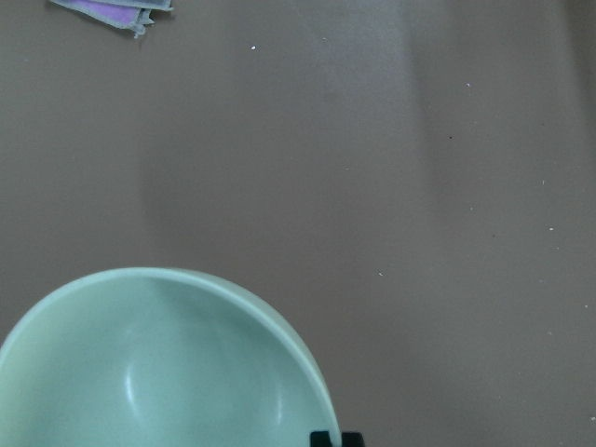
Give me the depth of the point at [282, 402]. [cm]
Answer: 20.0 centimetres
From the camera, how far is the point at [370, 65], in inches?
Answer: 14.1 inches
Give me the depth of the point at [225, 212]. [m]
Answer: 0.377 metres
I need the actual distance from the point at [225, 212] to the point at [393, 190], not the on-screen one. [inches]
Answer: 5.7 inches
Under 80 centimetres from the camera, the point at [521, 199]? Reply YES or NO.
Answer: YES
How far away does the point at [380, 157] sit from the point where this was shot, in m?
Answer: 0.356 metres
